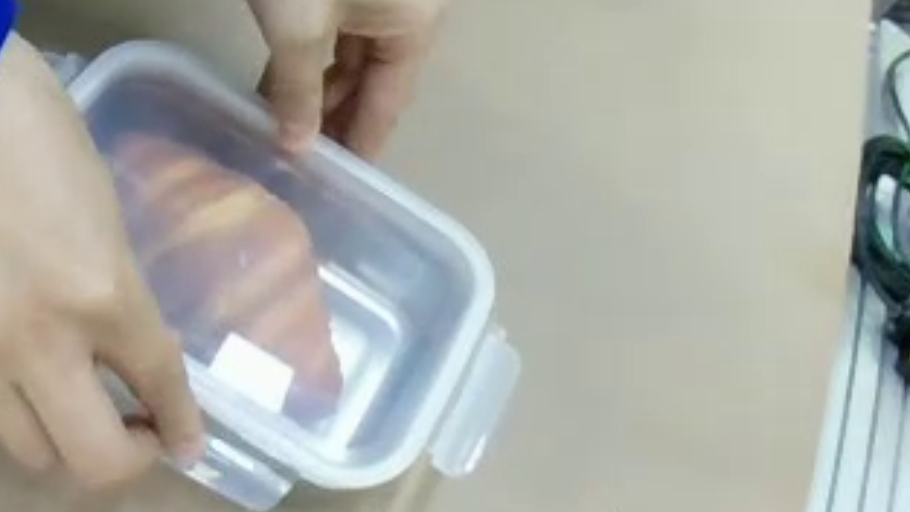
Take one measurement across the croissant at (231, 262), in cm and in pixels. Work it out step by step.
Actual span ≈ 13.0 cm
Edges: (171, 142), (310, 420)
Span in pixels = √((310 - 171)² + (420 - 142)²) = 311 px
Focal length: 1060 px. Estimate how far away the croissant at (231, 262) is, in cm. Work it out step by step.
Distance = focal length · actual span / span in pixels = 1060 · 13.0 / 311 = 44.3 cm
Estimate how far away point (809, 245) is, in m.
0.591
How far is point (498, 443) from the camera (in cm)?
46.3
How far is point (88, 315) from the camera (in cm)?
31.4
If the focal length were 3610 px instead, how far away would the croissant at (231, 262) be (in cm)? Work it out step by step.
Distance = focal length · actual span / span in pixels = 3610 · 13.0 / 311 = 150.9 cm
